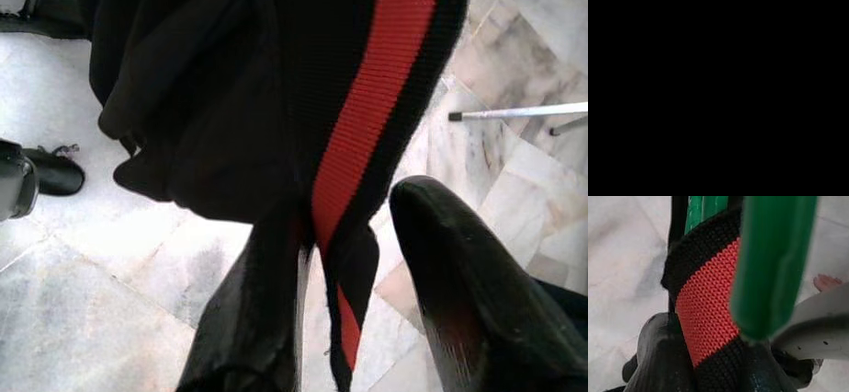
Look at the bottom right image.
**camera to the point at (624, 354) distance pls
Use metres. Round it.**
0.77 m

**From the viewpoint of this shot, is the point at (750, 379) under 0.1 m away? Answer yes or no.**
yes

